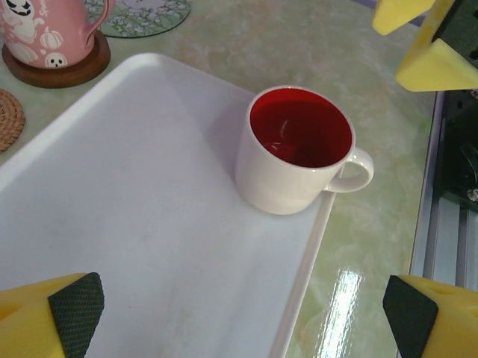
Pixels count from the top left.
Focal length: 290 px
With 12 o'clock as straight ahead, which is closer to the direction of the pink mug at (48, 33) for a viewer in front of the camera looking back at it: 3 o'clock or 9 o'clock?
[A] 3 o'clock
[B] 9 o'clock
A

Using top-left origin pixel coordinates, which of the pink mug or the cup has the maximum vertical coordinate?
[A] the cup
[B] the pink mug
A

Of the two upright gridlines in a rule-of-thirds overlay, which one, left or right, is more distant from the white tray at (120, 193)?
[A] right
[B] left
A

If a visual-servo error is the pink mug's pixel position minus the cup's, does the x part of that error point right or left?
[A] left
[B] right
A

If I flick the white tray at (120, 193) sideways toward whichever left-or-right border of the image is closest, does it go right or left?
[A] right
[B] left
B

